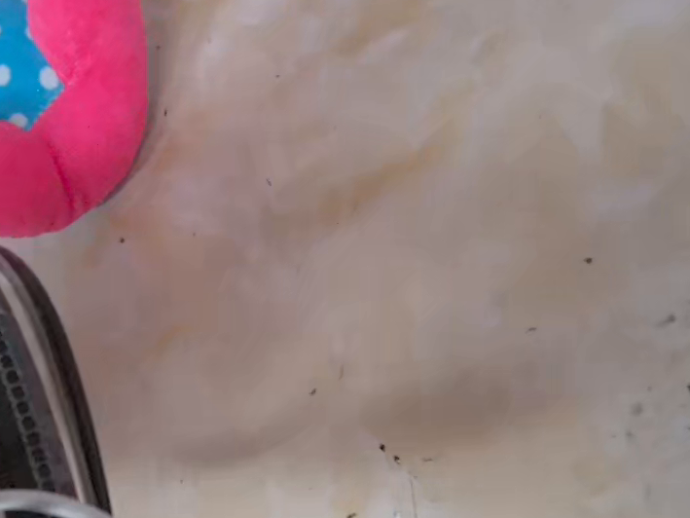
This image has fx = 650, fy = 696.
the depth at the spot at [645, 188]? Give it in inches. A rough figure will do. -> 8
the spot at [256, 515] further than 4 inches from cam
(Y/N) -> Y.
Need depth of the spot at [208, 191] from the camera. Give it in inches. A rough figure will do. -> 10
Let me know the depth of the spot at [680, 193]. Give it in inches. A rough figure will do. -> 8
Depth order question: does the spot at [512, 493] come after the spot at [36, 152] going away from the camera? (Y/N) -> N.
